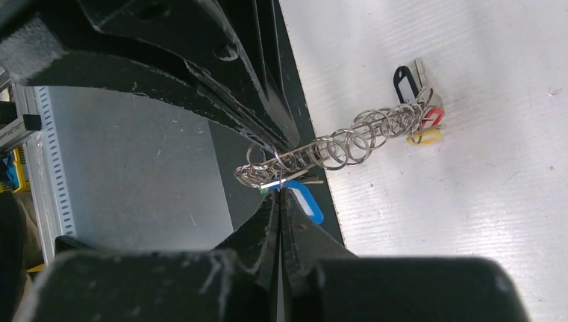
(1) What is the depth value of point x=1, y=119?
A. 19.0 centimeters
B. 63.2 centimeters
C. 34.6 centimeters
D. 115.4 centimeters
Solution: B
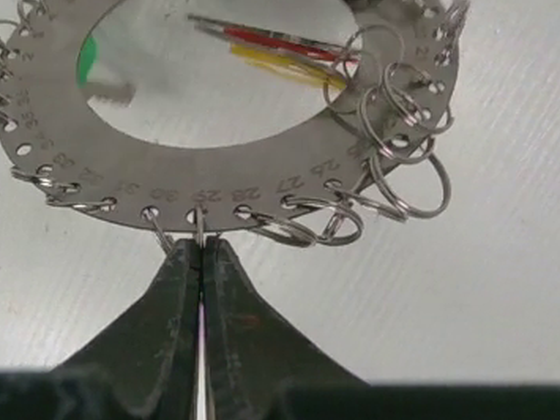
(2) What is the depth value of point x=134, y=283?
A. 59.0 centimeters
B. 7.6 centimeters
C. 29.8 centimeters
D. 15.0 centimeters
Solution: C
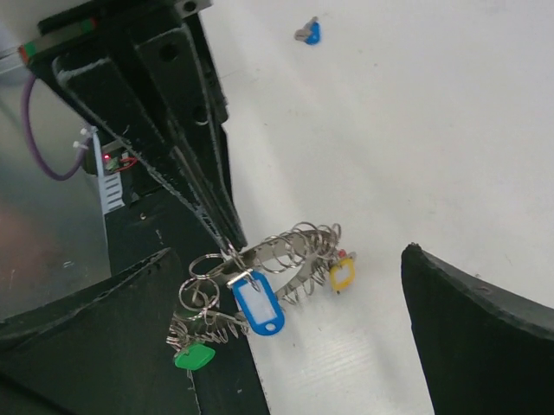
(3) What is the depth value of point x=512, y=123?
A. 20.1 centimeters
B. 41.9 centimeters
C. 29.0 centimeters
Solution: B
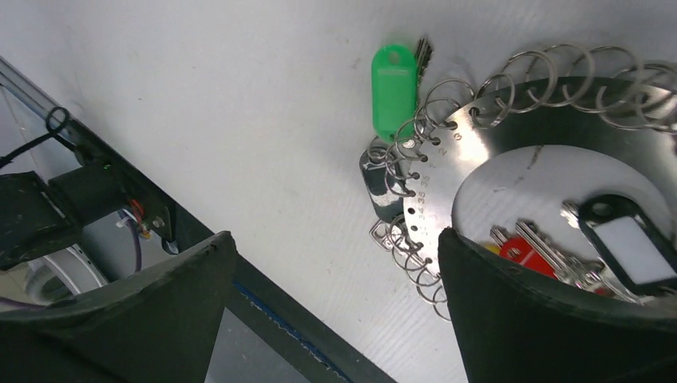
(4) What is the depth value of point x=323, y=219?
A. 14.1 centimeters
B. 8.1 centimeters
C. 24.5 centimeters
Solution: C
